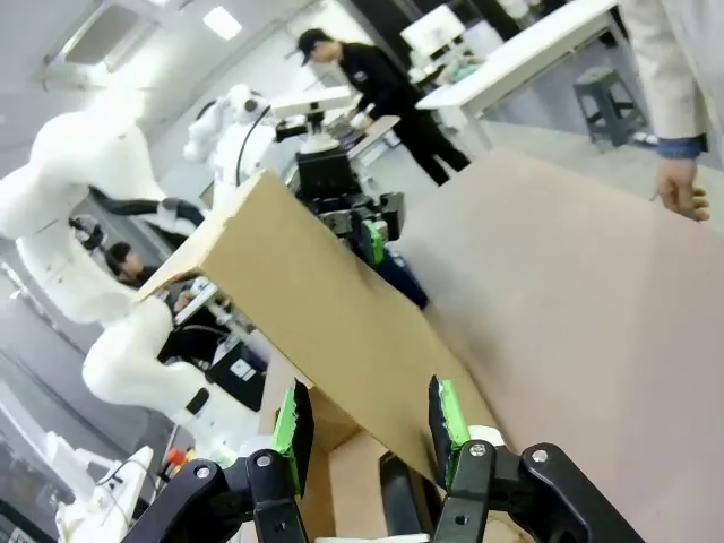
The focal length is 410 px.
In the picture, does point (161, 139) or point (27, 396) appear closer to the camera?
point (27, 396)

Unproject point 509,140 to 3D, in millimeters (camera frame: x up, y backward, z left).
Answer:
(1128, -3017, -1174)

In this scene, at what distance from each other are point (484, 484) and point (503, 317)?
352 millimetres

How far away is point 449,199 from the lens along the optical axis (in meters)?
0.743

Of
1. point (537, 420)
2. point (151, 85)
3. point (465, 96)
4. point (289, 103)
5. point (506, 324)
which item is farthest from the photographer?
point (151, 85)

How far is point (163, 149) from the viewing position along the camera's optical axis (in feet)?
16.578

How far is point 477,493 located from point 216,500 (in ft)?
0.218

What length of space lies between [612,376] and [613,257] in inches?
5.64

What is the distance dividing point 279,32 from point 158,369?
17.933ft

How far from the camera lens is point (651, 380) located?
0.248 metres

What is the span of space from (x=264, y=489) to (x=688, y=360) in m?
0.301

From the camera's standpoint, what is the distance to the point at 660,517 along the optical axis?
0.569ft

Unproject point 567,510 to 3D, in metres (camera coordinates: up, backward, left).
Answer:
(-0.055, -0.079, -0.049)

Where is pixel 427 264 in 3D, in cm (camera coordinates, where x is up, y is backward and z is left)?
(2.8, -62.2, -9.8)

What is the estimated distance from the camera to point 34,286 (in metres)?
2.597

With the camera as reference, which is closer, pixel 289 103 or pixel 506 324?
pixel 289 103

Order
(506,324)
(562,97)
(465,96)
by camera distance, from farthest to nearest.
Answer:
1. (562,97)
2. (465,96)
3. (506,324)

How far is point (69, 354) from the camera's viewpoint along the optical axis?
2.714 metres

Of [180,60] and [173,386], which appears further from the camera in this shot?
[180,60]

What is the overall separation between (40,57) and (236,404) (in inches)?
91.08

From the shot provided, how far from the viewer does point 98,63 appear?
2190 mm

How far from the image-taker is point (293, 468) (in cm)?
10.7

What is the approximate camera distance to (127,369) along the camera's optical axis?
58.9cm
